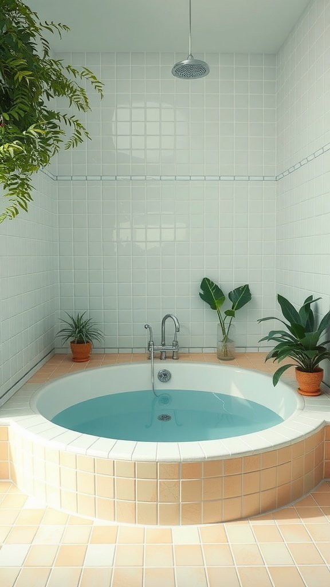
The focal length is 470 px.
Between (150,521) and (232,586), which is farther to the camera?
(150,521)

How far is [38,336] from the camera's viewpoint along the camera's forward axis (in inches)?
142

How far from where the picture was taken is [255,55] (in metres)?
3.99

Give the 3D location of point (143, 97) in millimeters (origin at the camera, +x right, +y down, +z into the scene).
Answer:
(-181, -1652, 3980)

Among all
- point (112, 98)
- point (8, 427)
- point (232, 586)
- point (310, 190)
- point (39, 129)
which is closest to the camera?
point (232, 586)

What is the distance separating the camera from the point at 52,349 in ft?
13.4

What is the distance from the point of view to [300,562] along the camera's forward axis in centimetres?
184

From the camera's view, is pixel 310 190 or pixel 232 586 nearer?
pixel 232 586

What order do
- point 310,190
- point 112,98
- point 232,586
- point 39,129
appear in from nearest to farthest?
point 232,586 → point 39,129 → point 310,190 → point 112,98

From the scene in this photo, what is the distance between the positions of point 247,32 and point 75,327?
2653mm

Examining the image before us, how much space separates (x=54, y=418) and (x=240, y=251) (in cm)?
207

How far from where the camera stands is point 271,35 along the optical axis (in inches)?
144

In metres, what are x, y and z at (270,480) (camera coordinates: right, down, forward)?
(0.49, 0.87, 2.19)

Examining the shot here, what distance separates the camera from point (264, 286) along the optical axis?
4121 millimetres

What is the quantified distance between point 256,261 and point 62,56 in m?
2.38

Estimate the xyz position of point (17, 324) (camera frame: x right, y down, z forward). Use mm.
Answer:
(-970, 205, 3109)

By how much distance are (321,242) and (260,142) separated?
1383 mm

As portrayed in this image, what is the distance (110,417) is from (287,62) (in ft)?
9.90

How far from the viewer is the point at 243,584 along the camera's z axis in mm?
1714

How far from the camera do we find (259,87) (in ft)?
13.2

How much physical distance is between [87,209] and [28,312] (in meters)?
1.15

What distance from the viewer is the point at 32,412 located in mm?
2660

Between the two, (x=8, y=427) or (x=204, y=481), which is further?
(x=8, y=427)
